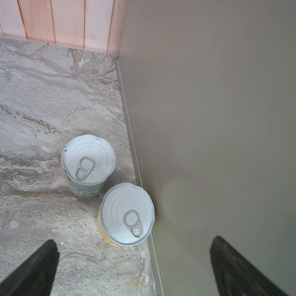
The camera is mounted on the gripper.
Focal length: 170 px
Project the fingertip-to-pale floor can located at (89, 164) vector onto the approach axis: how long is it? Reply in plain English.
Answer:
It's 14.3 cm.
Distance between end-effector fingertips and the yellow floor can located at (126, 214)? Reply in plain English.
Answer:
I estimate 12.8 cm.
My fingers vs the pale floor can located at (89, 164): how far apart, left to right? Reply in plain English.
Answer:
6.1 cm left to line up with the pale floor can located at (89, 164).
